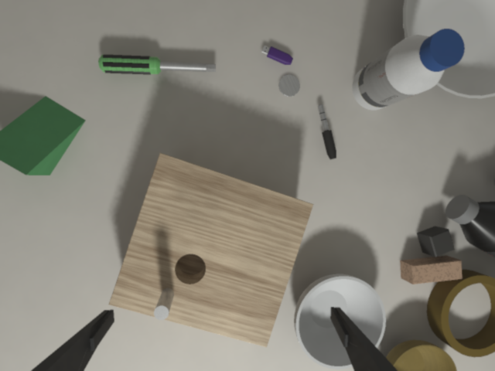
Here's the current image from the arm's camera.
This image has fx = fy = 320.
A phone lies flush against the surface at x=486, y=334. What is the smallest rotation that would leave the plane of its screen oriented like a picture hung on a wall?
approx. 0°
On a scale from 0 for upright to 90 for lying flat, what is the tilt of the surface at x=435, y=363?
approx. 39°
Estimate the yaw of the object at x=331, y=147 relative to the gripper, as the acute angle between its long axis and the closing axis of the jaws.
approx. 76°
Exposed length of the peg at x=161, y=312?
approx. 4.0 cm
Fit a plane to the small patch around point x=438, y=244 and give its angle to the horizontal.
approx. 1°
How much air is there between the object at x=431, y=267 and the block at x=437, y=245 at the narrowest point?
approx. 0.7 cm
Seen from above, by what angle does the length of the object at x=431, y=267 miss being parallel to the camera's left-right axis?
approx. 4°
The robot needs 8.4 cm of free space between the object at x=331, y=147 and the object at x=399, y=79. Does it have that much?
no
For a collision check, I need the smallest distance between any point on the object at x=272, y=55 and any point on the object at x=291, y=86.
approx. 1.0 cm
